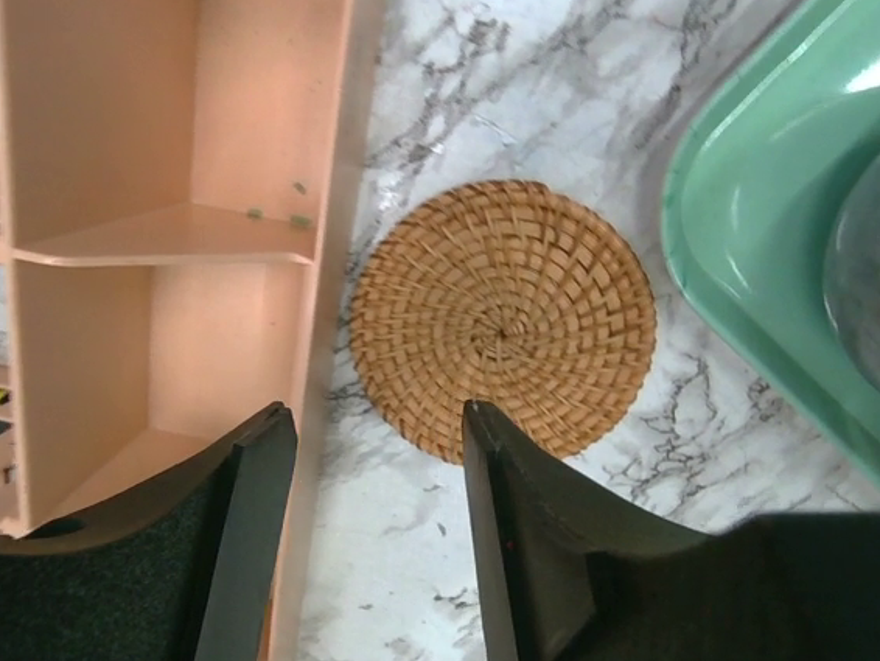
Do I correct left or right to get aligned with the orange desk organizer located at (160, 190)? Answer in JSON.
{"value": "left"}
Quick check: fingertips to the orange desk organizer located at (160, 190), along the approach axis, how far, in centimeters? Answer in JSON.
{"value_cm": 8.5}
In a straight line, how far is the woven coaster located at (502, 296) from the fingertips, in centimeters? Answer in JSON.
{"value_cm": 8.2}
